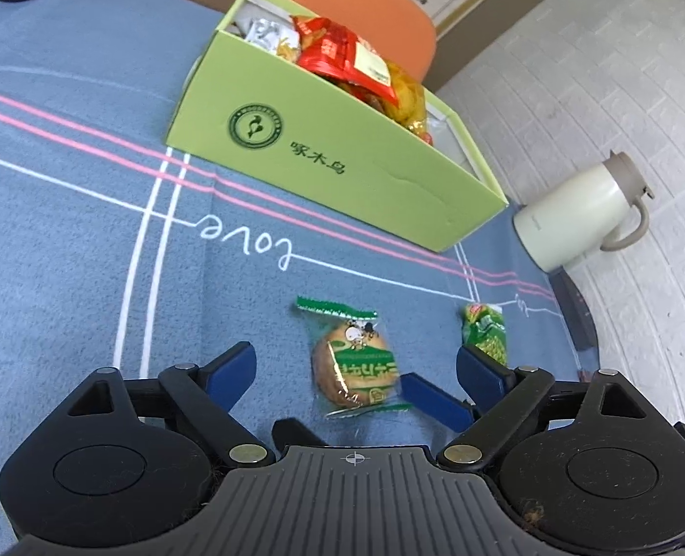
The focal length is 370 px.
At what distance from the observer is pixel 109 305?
5.81 inches

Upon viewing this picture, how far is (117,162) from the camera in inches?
7.19

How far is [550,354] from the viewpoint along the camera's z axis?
444 millimetres

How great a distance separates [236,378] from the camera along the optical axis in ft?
0.391

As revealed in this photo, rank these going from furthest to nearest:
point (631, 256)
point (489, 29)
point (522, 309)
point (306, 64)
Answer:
point (489, 29) > point (631, 256) > point (522, 309) > point (306, 64)

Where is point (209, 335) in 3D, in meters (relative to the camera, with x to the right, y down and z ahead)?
(-0.068, 0.030, 0.176)

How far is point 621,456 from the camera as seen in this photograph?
4.9 cm

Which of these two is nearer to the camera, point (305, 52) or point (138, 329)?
point (138, 329)

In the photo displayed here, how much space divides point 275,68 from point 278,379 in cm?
17.4

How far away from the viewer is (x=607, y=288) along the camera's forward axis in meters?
0.565

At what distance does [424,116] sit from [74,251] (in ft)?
0.951

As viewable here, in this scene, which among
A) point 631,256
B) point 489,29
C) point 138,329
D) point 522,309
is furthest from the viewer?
point 489,29

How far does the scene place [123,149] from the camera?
0.189 metres

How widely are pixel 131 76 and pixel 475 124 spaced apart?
95.2 cm

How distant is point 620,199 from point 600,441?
2.030 feet

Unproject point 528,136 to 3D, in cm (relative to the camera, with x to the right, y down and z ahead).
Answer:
(46.7, -35.5, 78.2)

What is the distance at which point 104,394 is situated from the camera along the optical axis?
79 millimetres

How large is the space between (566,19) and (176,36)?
1044mm

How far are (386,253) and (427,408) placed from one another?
0.466ft

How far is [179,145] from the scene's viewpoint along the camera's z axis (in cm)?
21.6

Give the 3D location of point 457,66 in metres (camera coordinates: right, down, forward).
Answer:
(0.381, -0.708, 1.029)

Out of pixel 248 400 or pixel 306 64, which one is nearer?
pixel 248 400

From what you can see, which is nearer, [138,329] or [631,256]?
[138,329]
